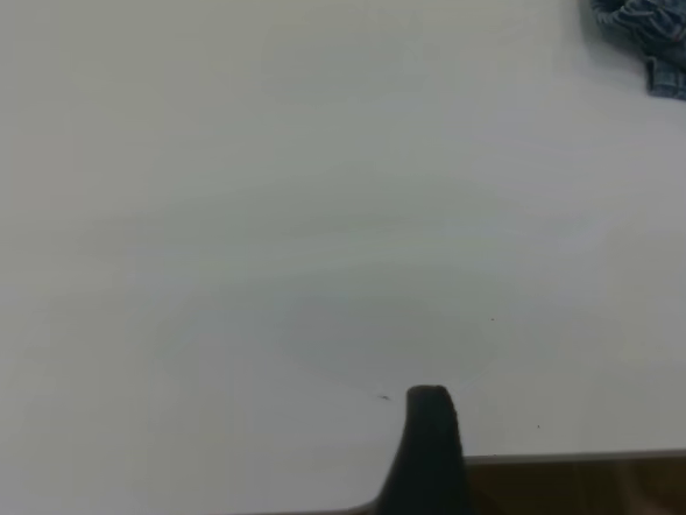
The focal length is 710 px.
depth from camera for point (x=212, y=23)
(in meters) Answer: 0.542 m.
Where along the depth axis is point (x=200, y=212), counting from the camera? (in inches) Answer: Roughly 18.2 in.
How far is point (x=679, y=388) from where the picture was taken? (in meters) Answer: 0.380 m from the camera.
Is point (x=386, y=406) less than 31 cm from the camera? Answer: no
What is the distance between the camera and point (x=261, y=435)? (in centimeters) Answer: It's roughly 38.6 cm from the lens.
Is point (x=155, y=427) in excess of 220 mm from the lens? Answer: yes
